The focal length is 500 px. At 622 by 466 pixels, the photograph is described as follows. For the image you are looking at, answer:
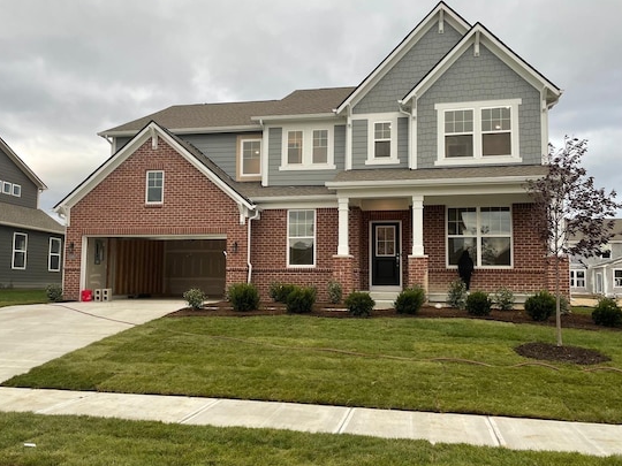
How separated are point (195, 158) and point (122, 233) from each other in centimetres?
345

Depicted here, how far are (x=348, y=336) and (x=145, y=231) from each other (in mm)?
8814

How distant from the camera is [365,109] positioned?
1653cm

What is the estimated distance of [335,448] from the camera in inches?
181

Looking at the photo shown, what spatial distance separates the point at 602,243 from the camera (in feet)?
30.0

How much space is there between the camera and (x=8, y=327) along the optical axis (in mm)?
11282

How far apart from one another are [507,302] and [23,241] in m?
24.4

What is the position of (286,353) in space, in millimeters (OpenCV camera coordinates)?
(-432, 2106, 8674)

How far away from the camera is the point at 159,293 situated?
68.4 ft

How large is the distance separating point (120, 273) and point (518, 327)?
1370cm

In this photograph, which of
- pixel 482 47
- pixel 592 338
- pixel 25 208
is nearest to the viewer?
pixel 592 338

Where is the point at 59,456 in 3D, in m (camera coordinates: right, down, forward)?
(-2.22, 1.97, 4.34)

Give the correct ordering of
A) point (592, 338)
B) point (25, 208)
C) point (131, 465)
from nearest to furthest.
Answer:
point (131, 465)
point (592, 338)
point (25, 208)

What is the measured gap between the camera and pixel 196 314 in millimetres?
12316

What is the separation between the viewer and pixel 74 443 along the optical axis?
466 cm

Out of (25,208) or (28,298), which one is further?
(25,208)

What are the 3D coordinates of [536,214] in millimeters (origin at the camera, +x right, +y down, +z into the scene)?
(4315, -351, 9722)

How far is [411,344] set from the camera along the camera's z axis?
30.5 ft

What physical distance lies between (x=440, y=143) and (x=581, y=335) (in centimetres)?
741

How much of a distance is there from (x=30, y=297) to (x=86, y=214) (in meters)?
5.28

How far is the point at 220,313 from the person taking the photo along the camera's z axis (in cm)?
1240

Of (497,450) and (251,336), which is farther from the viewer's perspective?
(251,336)
